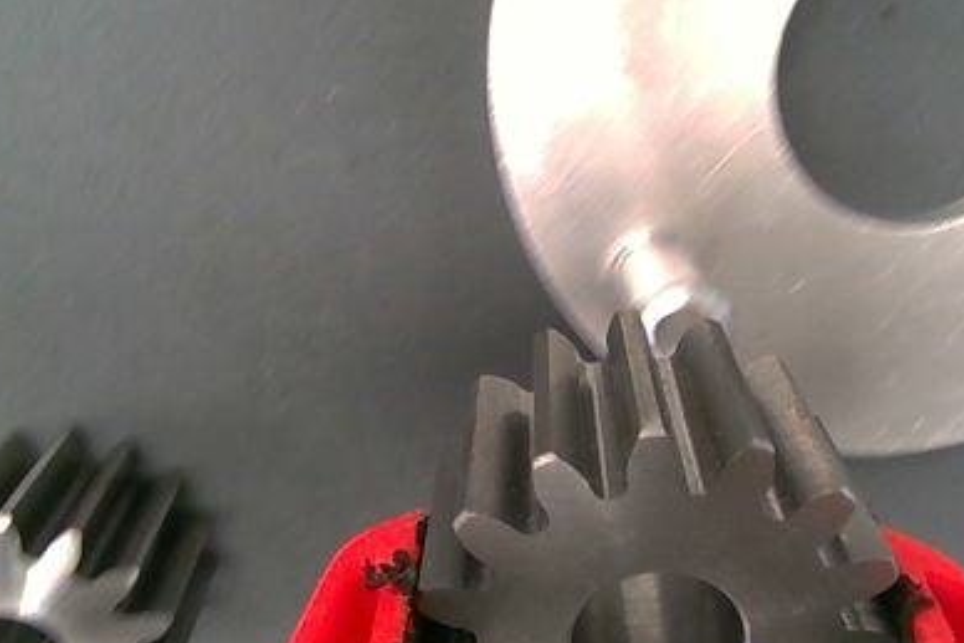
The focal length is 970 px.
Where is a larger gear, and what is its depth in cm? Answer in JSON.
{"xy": [659, 562], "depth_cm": 7.9}
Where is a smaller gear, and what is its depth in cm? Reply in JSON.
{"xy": [23, 616], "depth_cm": 15.2}
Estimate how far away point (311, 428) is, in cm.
17.6
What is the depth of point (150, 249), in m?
0.161
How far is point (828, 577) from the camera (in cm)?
8.0
